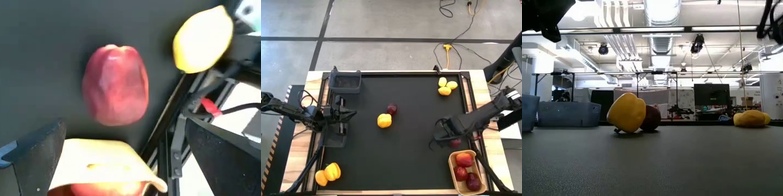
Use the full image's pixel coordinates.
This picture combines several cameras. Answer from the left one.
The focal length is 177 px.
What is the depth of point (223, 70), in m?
0.206
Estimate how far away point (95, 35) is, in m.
0.180
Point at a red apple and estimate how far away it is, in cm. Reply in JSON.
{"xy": [116, 84], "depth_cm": 15.4}
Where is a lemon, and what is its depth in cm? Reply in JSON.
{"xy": [204, 38], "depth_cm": 17.6}
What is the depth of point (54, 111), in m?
0.206
